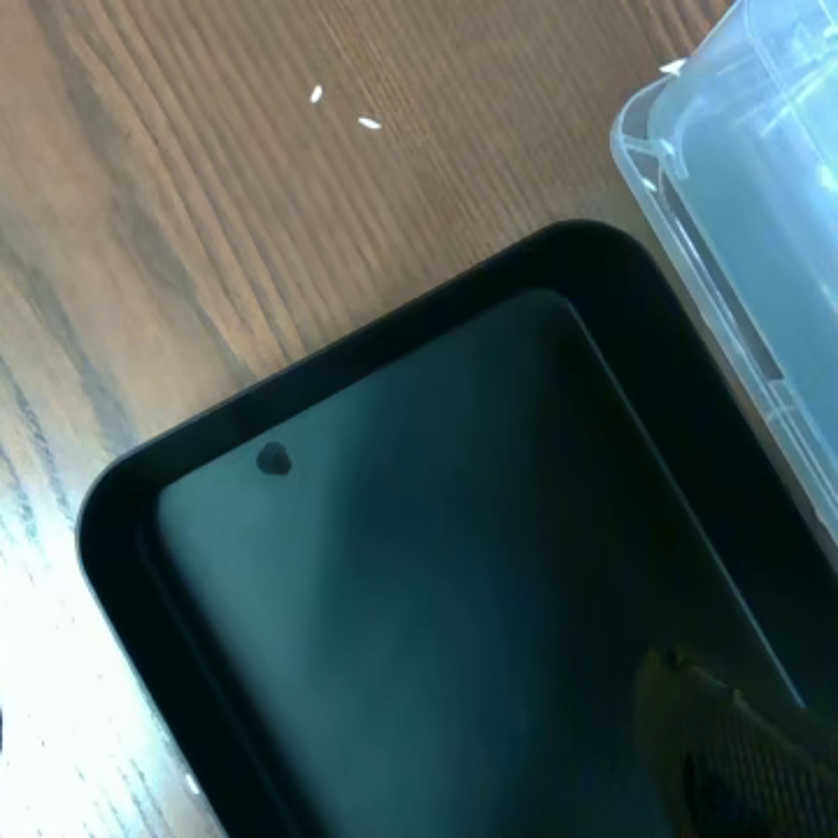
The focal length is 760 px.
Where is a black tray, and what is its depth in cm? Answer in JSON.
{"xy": [396, 557], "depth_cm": 25.2}
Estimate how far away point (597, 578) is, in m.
0.256
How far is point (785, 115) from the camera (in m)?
0.273
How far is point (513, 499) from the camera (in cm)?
25.6
